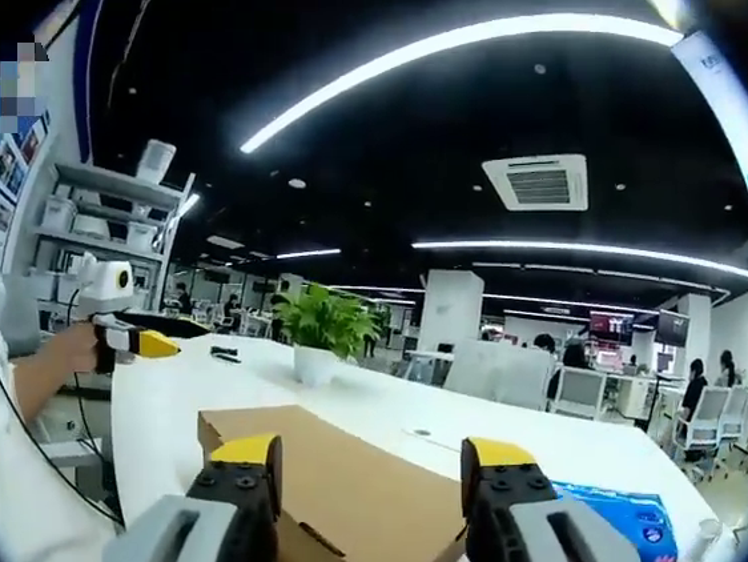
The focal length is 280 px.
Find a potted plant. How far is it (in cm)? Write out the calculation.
Pixel: (326, 325)
Edges: (291, 342), (372, 318)
Apparent span = √((372 − 291)² + (342 − 318)²) = 84 px
Actual span ≈ 28.7 cm
Depth = focal length × actual span / apparent span = 280 × 28.7 / 84 = 95.7 cm
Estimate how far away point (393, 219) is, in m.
4.004
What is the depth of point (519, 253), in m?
4.354
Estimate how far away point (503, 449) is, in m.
0.086
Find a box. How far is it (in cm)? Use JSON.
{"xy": [370, 525], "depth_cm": 15.0}
